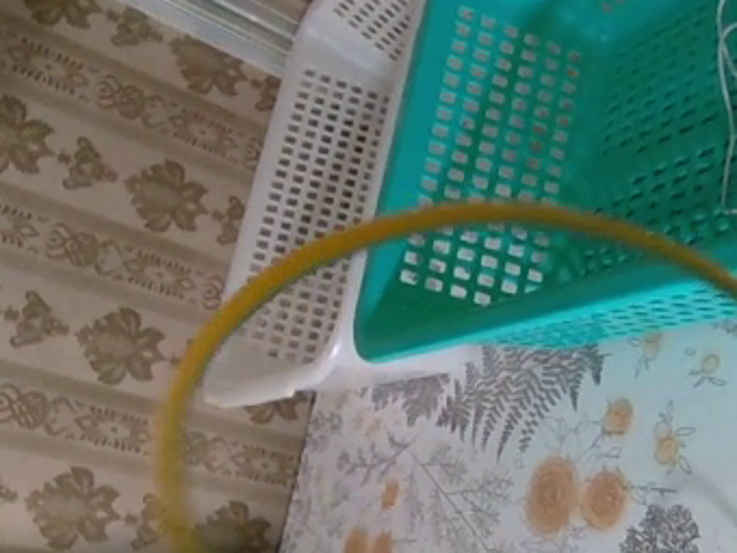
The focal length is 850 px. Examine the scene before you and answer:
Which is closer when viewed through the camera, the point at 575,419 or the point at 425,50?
the point at 575,419

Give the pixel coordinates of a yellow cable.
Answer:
(506,217)

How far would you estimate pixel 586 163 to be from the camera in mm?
475

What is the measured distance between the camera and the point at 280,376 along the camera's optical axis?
509 mm

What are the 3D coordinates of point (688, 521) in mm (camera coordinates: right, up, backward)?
(131, -100, -326)

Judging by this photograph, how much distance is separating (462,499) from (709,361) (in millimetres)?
189

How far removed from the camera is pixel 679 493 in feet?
1.103

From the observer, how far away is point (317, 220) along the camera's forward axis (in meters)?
0.727

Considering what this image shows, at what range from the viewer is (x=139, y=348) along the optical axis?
2.524 feet

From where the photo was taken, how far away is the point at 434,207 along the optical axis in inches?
17.08

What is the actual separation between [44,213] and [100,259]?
0.056 metres

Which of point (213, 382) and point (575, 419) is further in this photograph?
point (213, 382)

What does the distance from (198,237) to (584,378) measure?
0.478 m

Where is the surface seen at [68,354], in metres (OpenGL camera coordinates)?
(-0.249, -0.067, -0.744)

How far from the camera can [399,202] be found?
45.2 centimetres

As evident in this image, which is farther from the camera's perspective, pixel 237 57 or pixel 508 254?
pixel 237 57

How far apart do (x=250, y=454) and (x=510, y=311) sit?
0.537m

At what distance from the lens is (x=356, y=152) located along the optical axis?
0.753m
